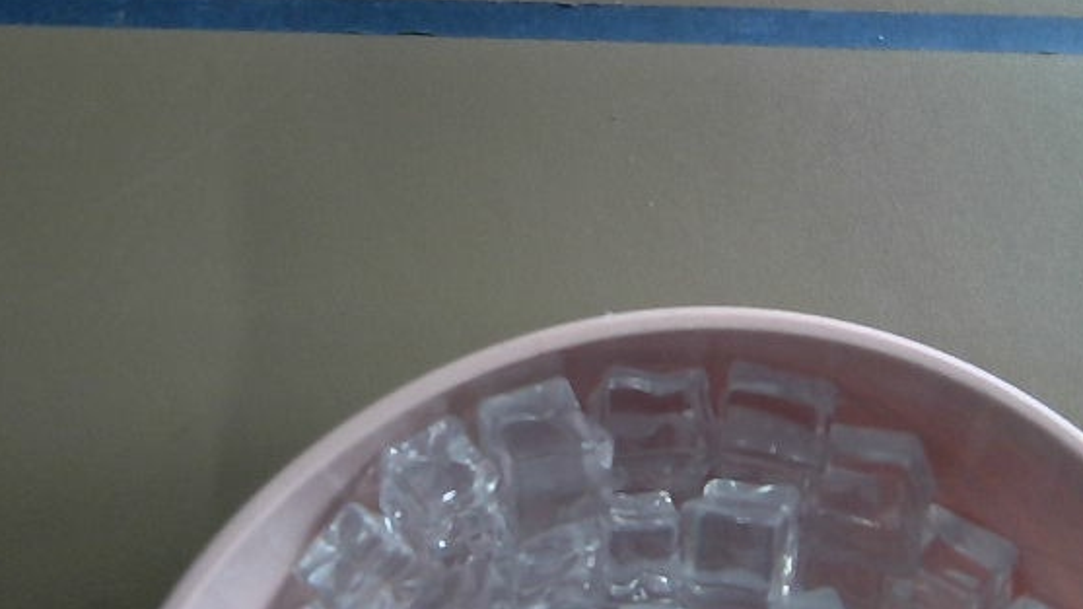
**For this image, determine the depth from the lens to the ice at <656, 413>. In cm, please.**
19.2 cm

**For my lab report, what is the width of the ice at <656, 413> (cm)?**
2.2 cm

